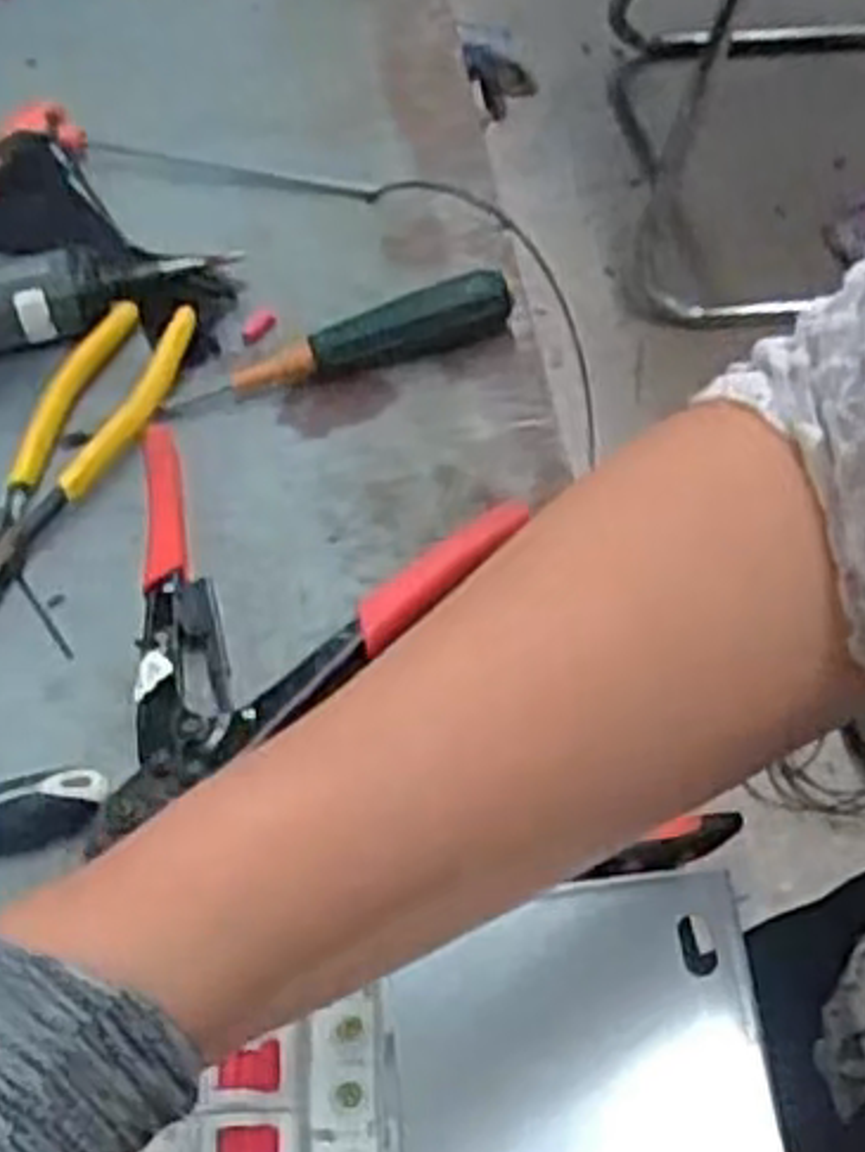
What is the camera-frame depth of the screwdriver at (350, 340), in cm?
59.0
